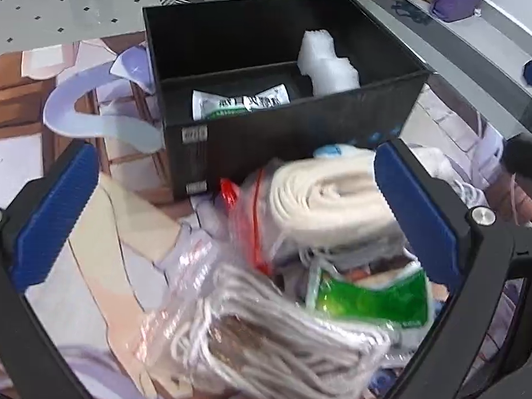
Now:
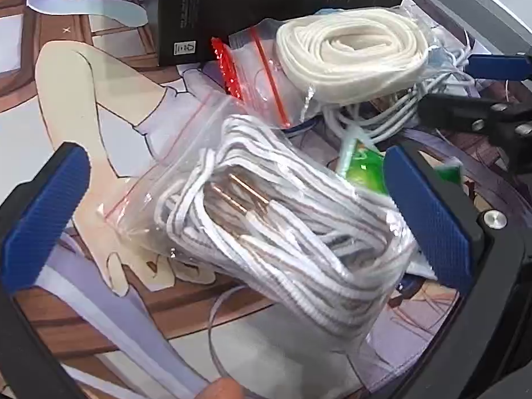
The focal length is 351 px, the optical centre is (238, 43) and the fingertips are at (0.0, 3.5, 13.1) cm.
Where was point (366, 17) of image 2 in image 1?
[357, 161]
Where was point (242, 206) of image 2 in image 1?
[239, 345]
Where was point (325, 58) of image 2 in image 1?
[311, 207]
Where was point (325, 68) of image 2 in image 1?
[308, 218]
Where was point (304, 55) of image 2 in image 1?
[292, 205]
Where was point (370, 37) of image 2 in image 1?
[356, 183]
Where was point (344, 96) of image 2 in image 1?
[322, 242]
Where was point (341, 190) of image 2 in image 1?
[318, 329]
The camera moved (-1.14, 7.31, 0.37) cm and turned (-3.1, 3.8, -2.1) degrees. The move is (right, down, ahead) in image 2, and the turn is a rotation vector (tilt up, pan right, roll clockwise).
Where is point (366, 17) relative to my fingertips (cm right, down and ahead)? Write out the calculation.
Match in image 1: (357, 161)
Lens distortion: too large to triangulate
Depth by eye ≈ 17.5 cm
Right of the camera ≈ 6.7 cm
Down from the camera ≈ -1.3 cm
From the fingertips = (right, down, depth) - fingertips = (6.7, -1.3, 17.5) - (0.0, 3.5, 13.1) = (6.7, -4.8, 4.4) cm
Between the fingers? no
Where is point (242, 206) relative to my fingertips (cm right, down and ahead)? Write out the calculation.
Match in image 1: (239, 345)
Lens distortion: too large to triangulate
Depth by eye ≈ 11.2 cm
Right of the camera ≈ 0.1 cm
Down from the camera ≈ 5.6 cm
From the fingertips = (right, down, depth) - fingertips = (0.1, 5.6, 11.2) - (0.0, 3.5, 13.1) = (0.1, 2.1, -1.9) cm
Between the fingers? maybe
